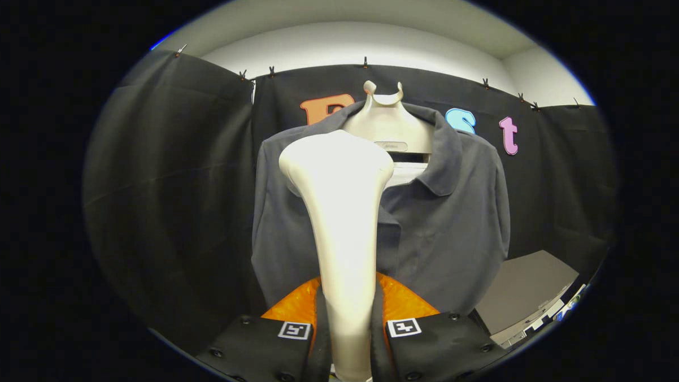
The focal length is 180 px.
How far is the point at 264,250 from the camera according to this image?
250 mm

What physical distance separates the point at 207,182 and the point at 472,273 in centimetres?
94.7

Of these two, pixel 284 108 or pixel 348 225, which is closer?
pixel 348 225

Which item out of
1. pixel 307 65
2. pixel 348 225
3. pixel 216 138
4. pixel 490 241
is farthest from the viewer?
pixel 307 65

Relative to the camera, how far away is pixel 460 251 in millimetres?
241

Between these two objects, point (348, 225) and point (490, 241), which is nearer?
point (348, 225)

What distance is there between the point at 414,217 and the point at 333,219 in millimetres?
166

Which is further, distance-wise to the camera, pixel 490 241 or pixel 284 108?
pixel 284 108

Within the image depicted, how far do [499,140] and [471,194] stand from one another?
1.052 meters

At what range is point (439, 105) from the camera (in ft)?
2.676

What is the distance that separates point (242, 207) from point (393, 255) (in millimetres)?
857

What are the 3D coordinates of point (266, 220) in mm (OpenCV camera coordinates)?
(-110, 49, 256)

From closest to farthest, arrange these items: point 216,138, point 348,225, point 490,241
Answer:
1. point 348,225
2. point 490,241
3. point 216,138

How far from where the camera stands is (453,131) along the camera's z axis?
0.214 metres

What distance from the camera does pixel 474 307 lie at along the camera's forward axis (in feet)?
0.698

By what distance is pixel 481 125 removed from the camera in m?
0.789

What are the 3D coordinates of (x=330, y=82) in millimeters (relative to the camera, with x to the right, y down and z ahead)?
(-64, -718, 866)

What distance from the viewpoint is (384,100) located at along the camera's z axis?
0.799 feet

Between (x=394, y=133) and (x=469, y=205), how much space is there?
178 millimetres

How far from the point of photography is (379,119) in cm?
24.7

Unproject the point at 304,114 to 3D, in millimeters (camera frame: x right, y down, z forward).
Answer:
(-198, -476, 903)

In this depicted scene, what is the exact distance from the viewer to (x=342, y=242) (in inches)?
4.32

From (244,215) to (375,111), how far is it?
88.4 centimetres
